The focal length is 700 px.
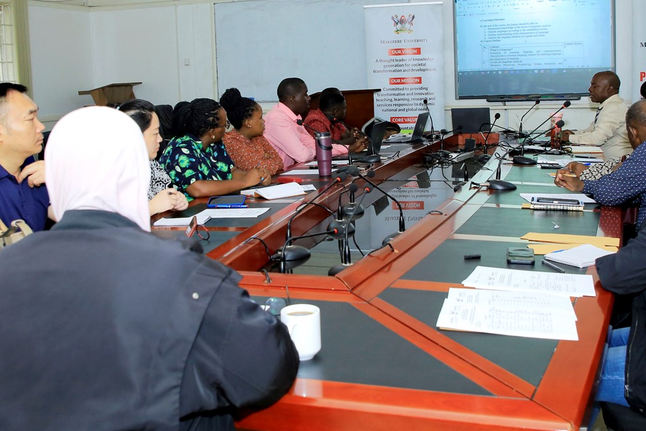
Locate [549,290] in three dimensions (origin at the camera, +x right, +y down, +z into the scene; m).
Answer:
(0.58, 0.19, 1.83)

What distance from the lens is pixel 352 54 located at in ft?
25.2

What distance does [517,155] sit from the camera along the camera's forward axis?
4.70 meters

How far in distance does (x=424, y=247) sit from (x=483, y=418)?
3.83 ft

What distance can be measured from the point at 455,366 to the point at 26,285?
0.80 metres

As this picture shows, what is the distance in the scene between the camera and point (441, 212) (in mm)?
2903

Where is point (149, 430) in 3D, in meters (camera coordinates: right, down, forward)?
(-0.25, 0.30, 1.02)

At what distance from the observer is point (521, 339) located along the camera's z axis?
60.2 inches

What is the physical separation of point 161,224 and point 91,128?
1561mm

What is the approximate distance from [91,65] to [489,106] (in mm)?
4883

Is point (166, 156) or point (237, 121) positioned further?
point (237, 121)

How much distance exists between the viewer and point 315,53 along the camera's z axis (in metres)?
7.79

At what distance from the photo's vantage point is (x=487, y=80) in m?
7.30

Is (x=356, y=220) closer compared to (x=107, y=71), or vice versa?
(x=356, y=220)

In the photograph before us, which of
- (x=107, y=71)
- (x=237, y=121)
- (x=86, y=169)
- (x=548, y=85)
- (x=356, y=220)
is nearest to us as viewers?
(x=86, y=169)

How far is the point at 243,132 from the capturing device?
4.31 metres

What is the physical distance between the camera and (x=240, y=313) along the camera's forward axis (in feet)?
3.49

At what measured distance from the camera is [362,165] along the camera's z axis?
4.30 m

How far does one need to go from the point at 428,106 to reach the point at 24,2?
4542mm

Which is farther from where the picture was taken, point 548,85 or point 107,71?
point 107,71

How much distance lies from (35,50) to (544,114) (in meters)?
5.60

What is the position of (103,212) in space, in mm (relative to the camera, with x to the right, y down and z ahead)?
(-344, -6, 1098)

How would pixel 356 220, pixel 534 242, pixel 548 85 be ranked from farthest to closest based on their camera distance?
pixel 548 85 > pixel 356 220 > pixel 534 242
